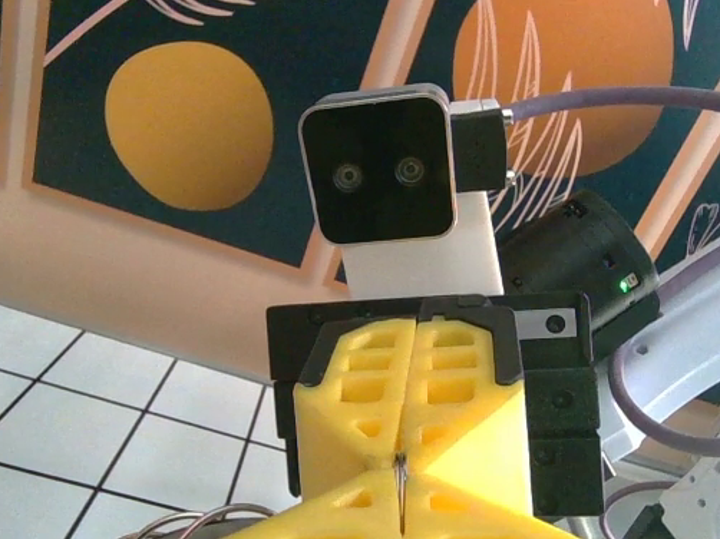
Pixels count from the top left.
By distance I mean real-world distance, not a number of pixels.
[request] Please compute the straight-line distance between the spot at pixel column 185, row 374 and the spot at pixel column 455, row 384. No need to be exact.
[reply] 21 in.
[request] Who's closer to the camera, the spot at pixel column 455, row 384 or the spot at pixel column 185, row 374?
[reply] The spot at pixel column 455, row 384.
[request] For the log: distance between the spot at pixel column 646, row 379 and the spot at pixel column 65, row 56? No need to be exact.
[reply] 24 in.
